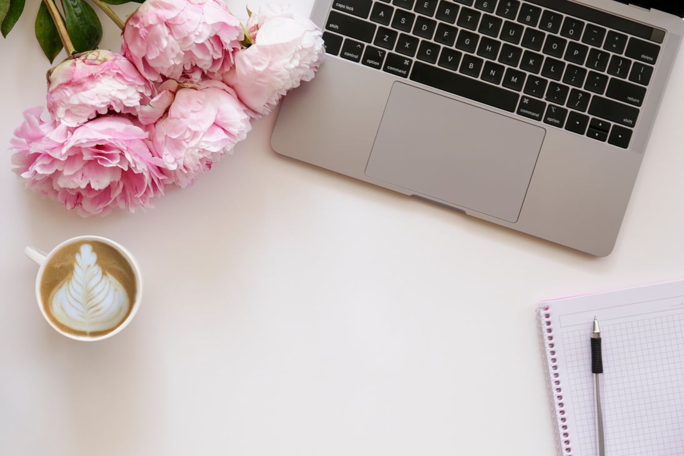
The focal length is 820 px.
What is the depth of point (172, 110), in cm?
64.7
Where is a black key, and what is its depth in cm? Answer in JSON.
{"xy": [465, 86], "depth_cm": 69.7}
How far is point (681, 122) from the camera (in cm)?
72.1
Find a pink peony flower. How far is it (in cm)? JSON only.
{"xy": [87, 163], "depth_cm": 62.5}
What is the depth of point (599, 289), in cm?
72.3
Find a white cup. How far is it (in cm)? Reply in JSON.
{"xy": [87, 287], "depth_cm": 65.2}
